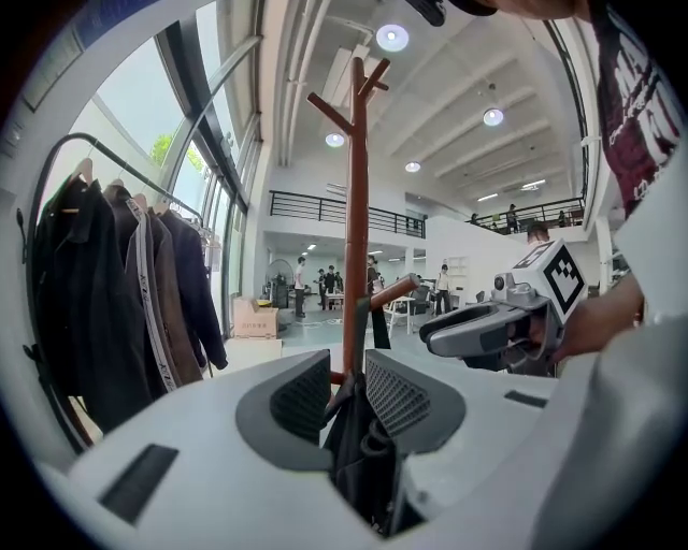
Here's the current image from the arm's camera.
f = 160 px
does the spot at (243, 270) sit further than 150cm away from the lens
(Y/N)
Y
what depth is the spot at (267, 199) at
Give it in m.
4.033m
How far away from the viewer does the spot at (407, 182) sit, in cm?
557.9cm
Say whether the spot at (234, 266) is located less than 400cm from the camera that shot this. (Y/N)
Y
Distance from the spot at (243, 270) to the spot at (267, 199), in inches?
84.9in
